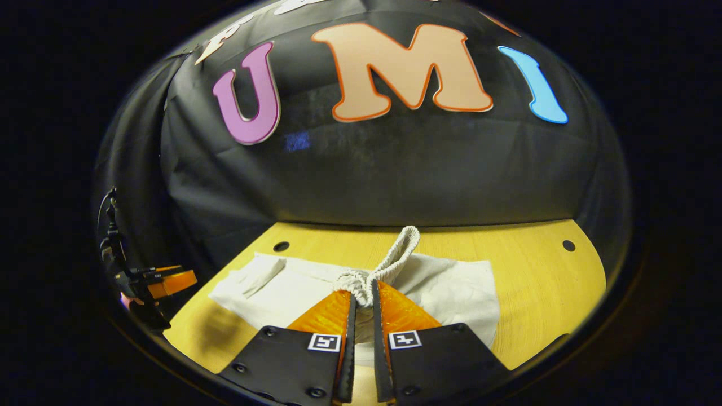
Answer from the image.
Estimate the distance that separates the surface at (447, 155) and the surface at (383, 136). ~14 cm
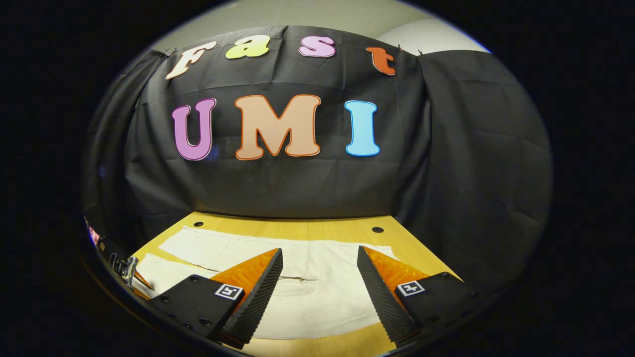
Estimate the distance that separates the surface at (407, 145) and the surface at (215, 283). ~85 cm
